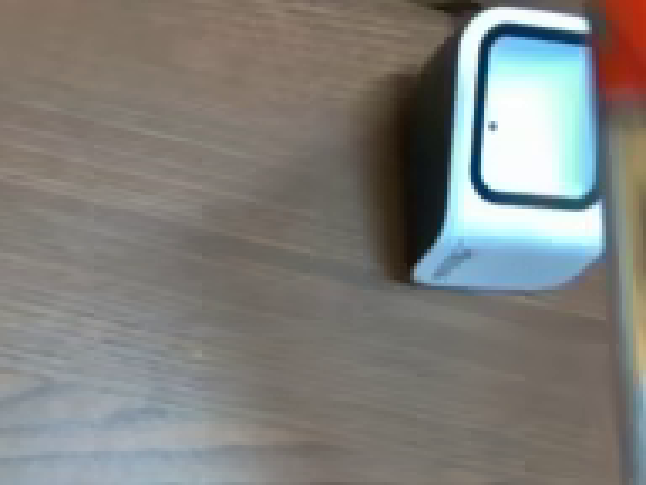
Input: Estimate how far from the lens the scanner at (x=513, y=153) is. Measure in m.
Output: approximately 0.531m
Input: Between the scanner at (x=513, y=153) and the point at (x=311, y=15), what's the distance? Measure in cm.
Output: approximately 14.6cm
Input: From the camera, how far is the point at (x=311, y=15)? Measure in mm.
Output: approximately 604mm
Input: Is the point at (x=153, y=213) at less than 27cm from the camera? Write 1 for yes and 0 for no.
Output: 0
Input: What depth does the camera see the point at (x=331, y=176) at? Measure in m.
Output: approximately 0.576m
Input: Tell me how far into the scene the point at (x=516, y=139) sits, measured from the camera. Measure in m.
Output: approximately 0.532m
